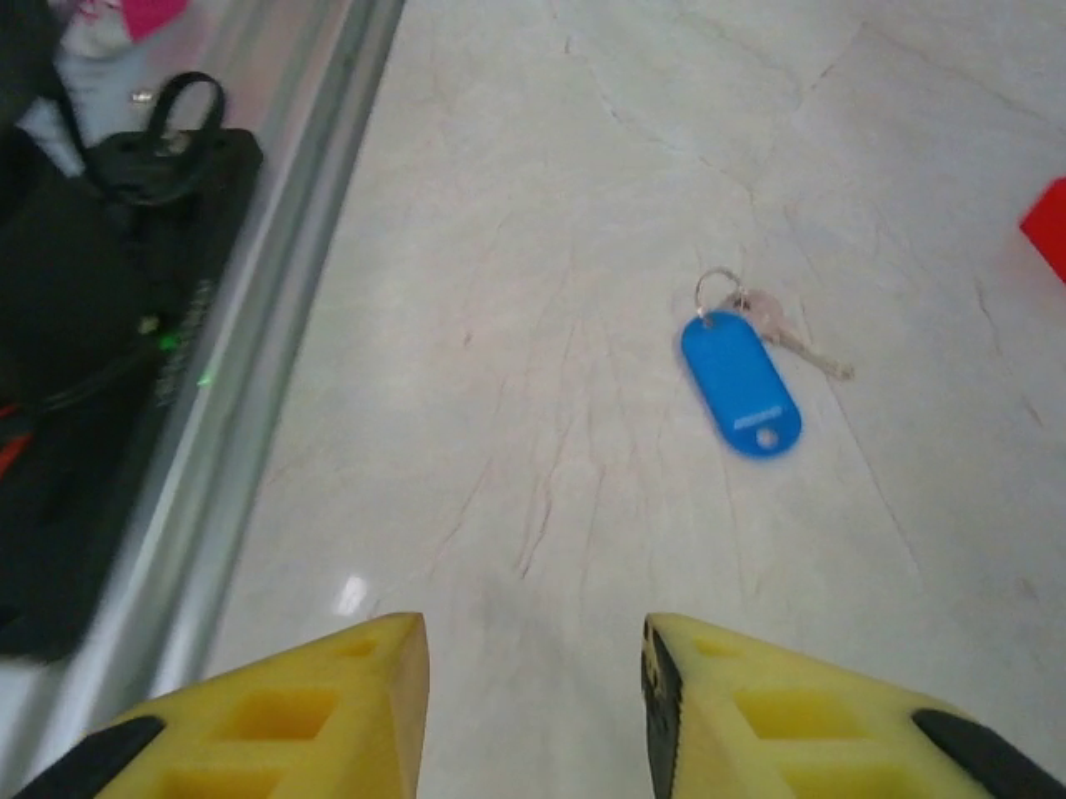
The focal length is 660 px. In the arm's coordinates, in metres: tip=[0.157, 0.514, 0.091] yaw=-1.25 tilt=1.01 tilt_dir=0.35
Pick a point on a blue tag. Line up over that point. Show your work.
Blue tag: at (742, 387)
Where the gripper would land: (550, 706)
Gap right in the picture ≈ 0.055 m
Gap up in the picture ≈ 0.079 m
Picture right, in the arm's axes = (cos(yaw), sin(yaw)) = (cos(-1.25), sin(-1.25)) = (0.315, -0.949)
Picture up, in the arm's axes = (-sin(yaw), cos(yaw)) = (0.949, 0.315)
Move = gap right × picture right + gap up × picture up = 0.055 × (0.315, -0.949) + 0.079 × (0.949, 0.315) = (0.092, -0.027) m
Target = tip + move = (0.157, 0.514) + (0.092, -0.027) = (0.249, 0.487) m
Distance to move = √(0.092² + (-0.027)²) = 0.096 m
Lined up already (within 0.02 m)? 0.096 ≥ 0.02, so no
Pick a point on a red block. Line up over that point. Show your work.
Red block: at (1045, 223)
Where the gripper would land: (550, 706)
Gap right in the picture ≈ 0.154 m
Gap up in the picture ≈ 0.131 m
Picture right, in the arm's axes = (cos(yaw), sin(yaw)) = (cos(-1.25), sin(-1.25)) = (0.315, -0.949)
Picture up, in the arm's axes = (-sin(yaw), cos(yaw)) = (0.949, 0.315)
Move = gap right × picture right + gap up × picture up = 0.154 × (0.315, -0.949) + 0.131 × (0.949, 0.315) = (0.173, -0.105) m
Target = tip + move = (0.157, 0.514) + (0.173, -0.105) = (0.330, 0.409) m
Distance to move = √(0.173² + (-0.105)²) = 0.202 m
Lined up already (within 0.02 m)? 0.202 ≥ 0.02, so no
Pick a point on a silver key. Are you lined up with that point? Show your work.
Silver key: at (753, 303)
Where the gripper would land: (550, 706)
Gap right in the picture ≈ 0.066 m
Gap up in the picture ≈ 0.112 m
Picture right, in the arm's axes = (cos(yaw), sin(yaw)) = (cos(-1.25), sin(-1.25)) = (0.315, -0.949)
Picture up, in the arm's axes = (-sin(yaw), cos(yaw)) = (0.949, 0.315)
Move = gap right × picture right + gap up × picture up = 0.066 × (0.315, -0.949) + 0.112 × (0.949, 0.315) = (0.127, -0.027) m
Target = tip + move = (0.157, 0.514) + (0.127, -0.027) = (0.284, 0.487) m
Distance to move = √(0.127² + (-0.027)²) = 0.130 m
Lined up (within 0.02 m)? 0.130 ≥ 0.02, so no
